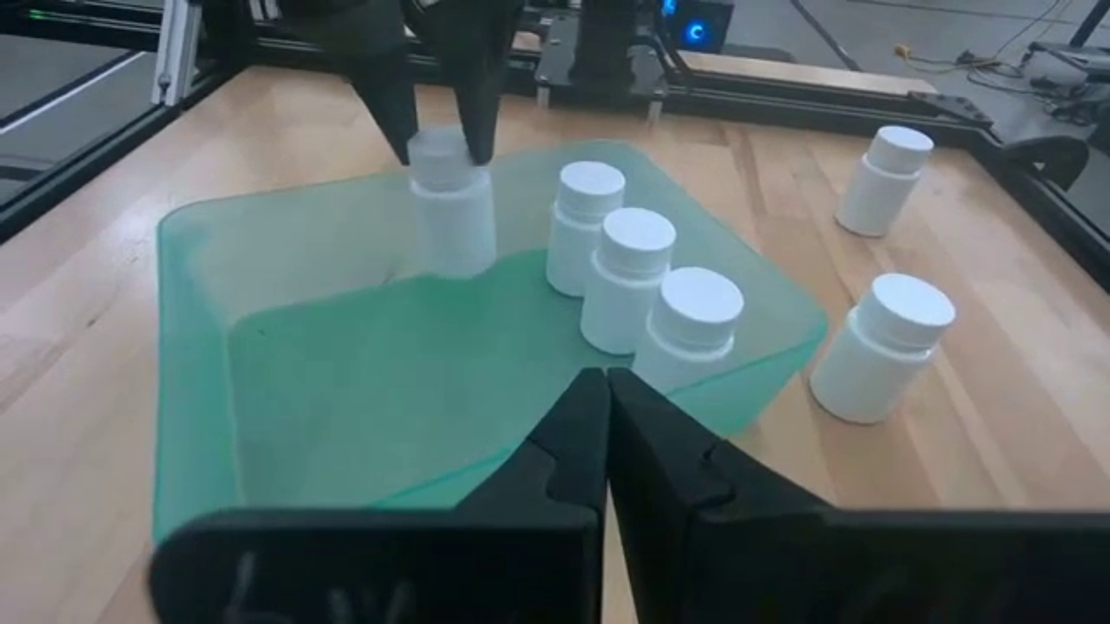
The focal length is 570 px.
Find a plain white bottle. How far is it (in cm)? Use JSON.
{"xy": [880, 352], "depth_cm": 25.8}
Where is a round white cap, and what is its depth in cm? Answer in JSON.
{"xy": [904, 312], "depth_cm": 24.8}
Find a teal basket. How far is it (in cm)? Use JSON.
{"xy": [365, 375], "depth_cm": 28.3}
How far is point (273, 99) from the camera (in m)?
0.506
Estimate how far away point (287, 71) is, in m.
0.553
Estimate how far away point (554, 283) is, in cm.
33.9
